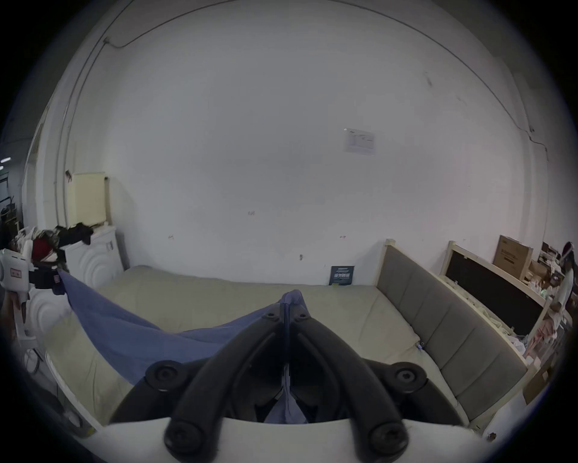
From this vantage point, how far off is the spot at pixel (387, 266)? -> about 100.0 cm
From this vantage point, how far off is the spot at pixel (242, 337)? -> about 7.1 cm
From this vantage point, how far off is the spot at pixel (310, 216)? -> about 107.0 cm
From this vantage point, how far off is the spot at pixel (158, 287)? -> about 87.6 cm
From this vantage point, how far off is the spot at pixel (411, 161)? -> about 97.0 cm
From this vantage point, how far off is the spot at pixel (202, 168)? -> about 97.7 cm
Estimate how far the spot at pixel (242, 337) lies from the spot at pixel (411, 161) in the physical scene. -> about 140.2 cm
